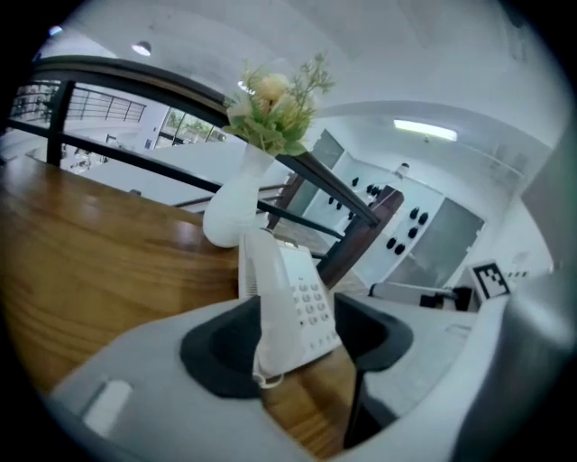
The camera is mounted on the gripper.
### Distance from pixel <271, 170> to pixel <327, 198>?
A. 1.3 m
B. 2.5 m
B

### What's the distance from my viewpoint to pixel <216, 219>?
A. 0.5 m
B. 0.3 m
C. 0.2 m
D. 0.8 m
B

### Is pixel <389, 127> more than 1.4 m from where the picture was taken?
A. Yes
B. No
A

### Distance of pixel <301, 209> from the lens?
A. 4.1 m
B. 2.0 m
A

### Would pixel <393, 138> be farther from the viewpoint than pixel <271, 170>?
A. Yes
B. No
A

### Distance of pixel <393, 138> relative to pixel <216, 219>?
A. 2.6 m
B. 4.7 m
B

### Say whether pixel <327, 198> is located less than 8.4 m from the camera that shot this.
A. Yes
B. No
A

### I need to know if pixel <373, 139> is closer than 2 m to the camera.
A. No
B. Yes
A

